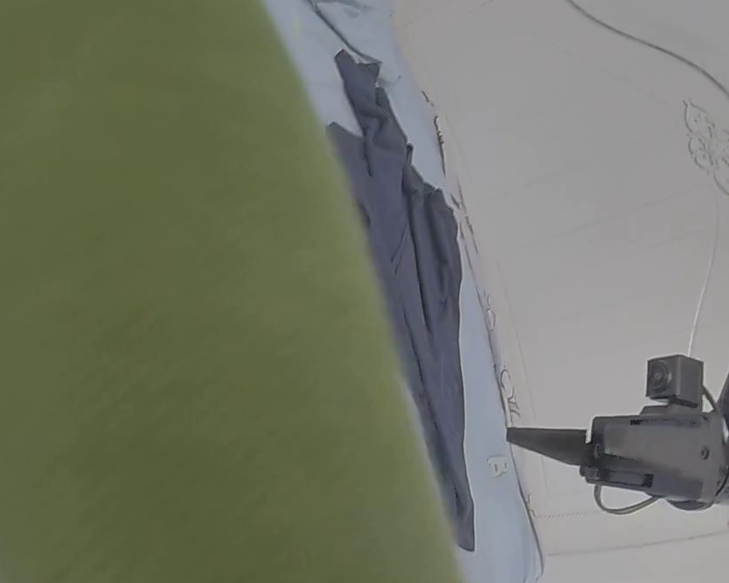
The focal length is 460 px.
1. Quick one: depth of pixel (568, 80), in cm?
100.0
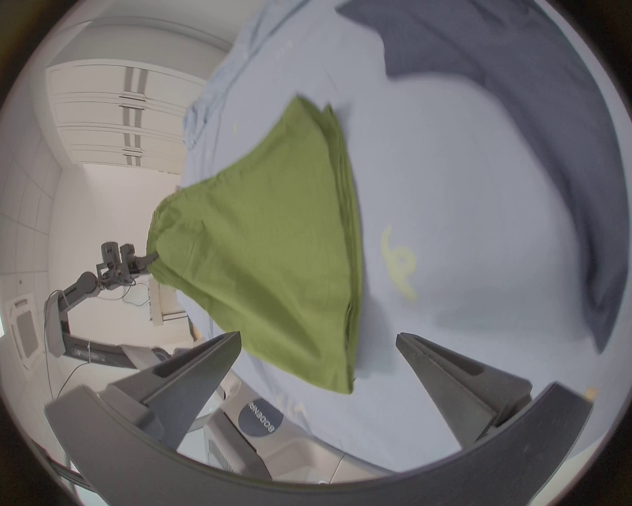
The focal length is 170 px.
2. Quick one: depth of pixel (289, 247), in cm?
16.2
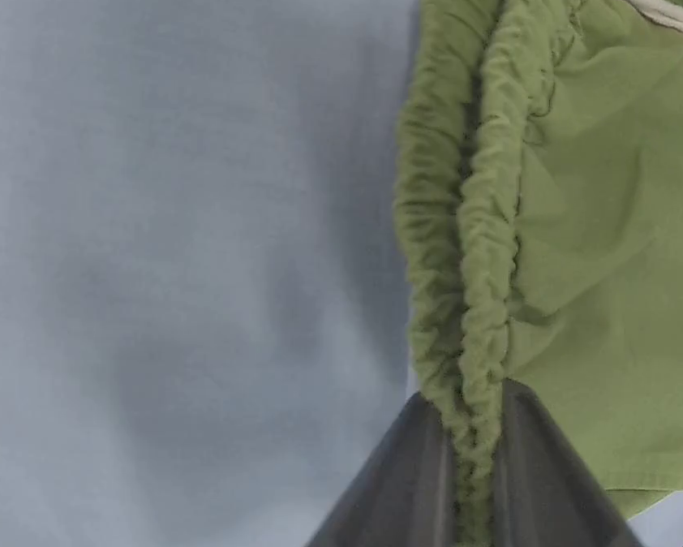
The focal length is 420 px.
3. Quick one: depth of pixel (431, 404), in cm?
8.6
